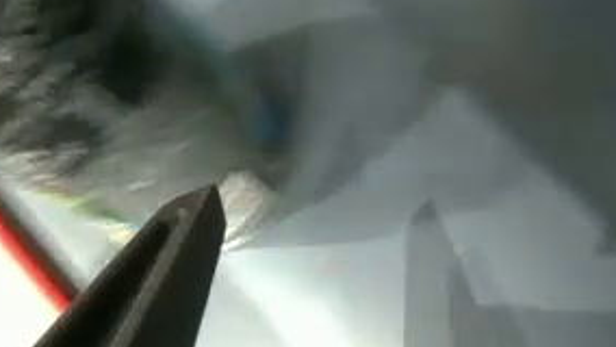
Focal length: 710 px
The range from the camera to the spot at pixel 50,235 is 27.4 cm.
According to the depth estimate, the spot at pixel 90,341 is 9.7 cm from the camera.
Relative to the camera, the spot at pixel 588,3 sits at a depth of 26.1 cm.
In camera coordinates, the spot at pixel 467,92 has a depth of 25.9 cm.
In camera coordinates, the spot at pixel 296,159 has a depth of 26.3 cm.
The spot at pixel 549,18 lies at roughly 26.2 cm from the camera.
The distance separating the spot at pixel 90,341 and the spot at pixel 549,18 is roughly 21.9 cm.
